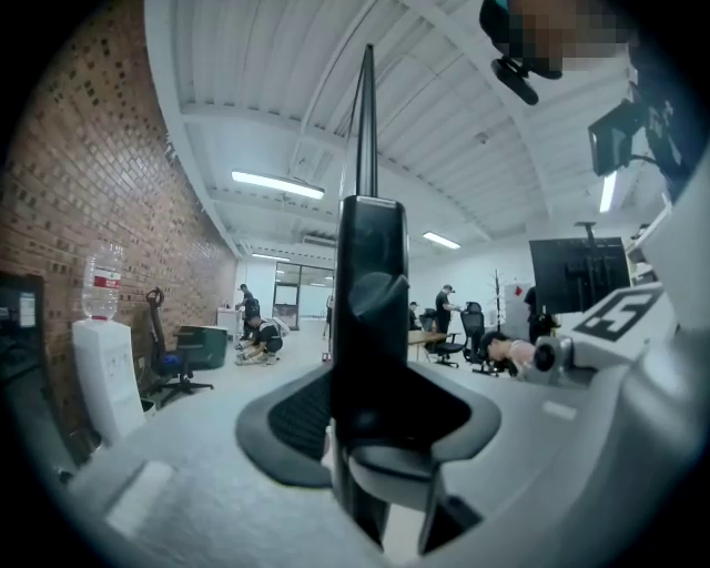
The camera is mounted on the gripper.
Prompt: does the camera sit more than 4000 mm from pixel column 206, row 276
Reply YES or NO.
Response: NO

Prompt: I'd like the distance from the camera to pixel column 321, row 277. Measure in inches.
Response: 170.4

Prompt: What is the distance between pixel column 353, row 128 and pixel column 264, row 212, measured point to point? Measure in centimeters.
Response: 229.8

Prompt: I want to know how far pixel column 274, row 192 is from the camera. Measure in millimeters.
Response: 2259

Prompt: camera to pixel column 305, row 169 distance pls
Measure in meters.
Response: 1.821

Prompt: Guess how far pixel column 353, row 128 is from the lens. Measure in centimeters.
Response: 126.4

